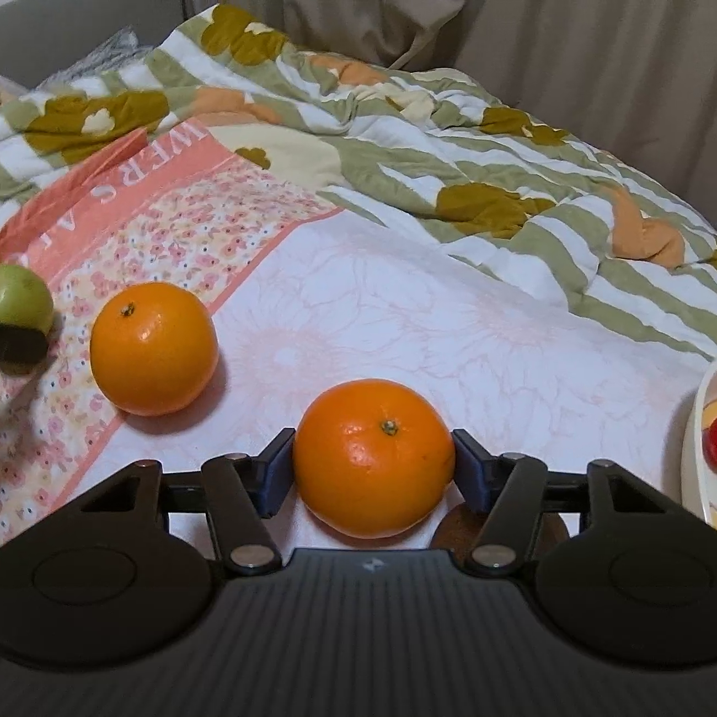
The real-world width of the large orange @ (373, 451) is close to 4.9 centimeters.
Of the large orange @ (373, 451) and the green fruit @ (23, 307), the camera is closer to the large orange.
